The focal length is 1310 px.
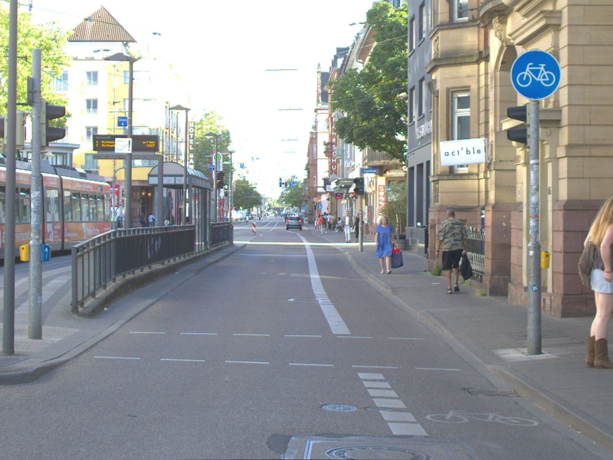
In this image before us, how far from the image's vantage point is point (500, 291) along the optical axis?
26.3 meters

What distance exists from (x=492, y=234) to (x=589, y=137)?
41.5ft

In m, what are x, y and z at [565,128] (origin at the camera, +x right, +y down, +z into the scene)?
(4.03, -1.56, 20.54)

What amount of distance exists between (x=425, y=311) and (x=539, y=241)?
356 centimetres

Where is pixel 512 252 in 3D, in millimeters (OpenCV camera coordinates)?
(4137, 455, 26412)

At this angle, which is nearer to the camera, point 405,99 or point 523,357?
point 523,357

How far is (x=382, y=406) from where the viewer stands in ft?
35.7

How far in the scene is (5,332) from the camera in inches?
622

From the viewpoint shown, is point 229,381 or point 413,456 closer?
point 413,456

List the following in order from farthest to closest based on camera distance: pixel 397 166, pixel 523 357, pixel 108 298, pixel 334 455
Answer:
pixel 397 166 > pixel 108 298 > pixel 523 357 > pixel 334 455

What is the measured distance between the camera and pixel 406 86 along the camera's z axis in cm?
6223

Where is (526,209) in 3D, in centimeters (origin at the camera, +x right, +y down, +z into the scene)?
(442, -40, 2642)

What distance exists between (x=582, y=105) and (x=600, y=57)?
773 millimetres

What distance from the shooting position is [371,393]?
38.4 feet

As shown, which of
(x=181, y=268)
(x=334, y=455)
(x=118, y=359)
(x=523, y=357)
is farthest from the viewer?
(x=181, y=268)

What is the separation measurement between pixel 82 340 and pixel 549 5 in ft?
32.0

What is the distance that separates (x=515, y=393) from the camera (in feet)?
41.7

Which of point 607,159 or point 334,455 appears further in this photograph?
point 607,159

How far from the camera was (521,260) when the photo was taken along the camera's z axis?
23972 millimetres

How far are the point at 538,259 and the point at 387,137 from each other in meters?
39.1

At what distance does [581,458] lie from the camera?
865cm

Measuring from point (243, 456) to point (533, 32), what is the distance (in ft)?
56.0

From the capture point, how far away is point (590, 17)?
1998cm
